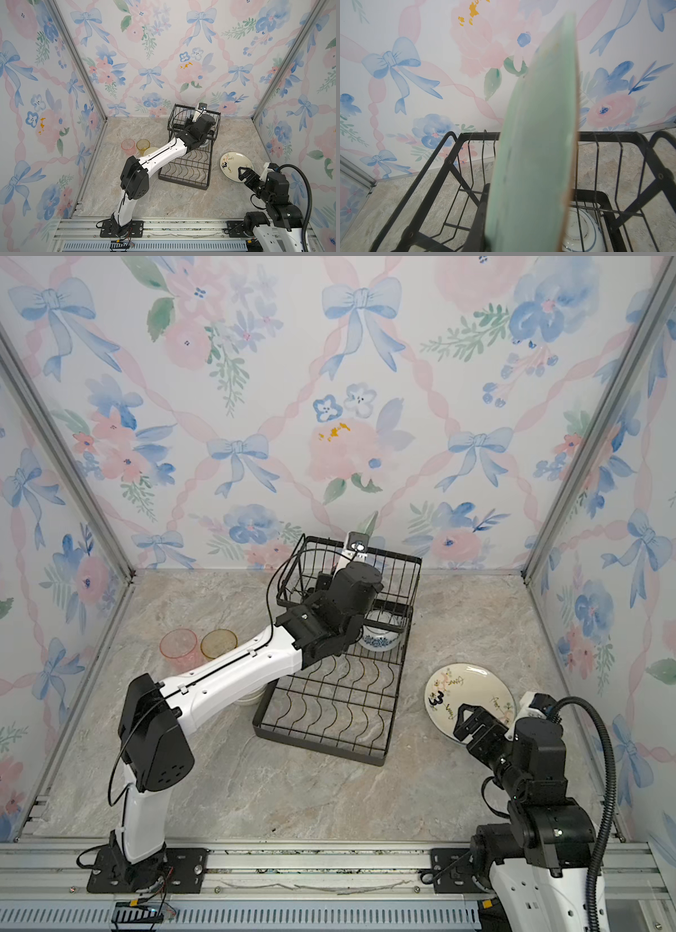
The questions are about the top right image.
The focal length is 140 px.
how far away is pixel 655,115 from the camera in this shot 498 mm
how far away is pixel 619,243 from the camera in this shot 252 mm
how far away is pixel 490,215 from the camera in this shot 62 mm
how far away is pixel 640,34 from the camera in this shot 351 mm
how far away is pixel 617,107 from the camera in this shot 465 mm
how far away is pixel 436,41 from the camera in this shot 315 mm
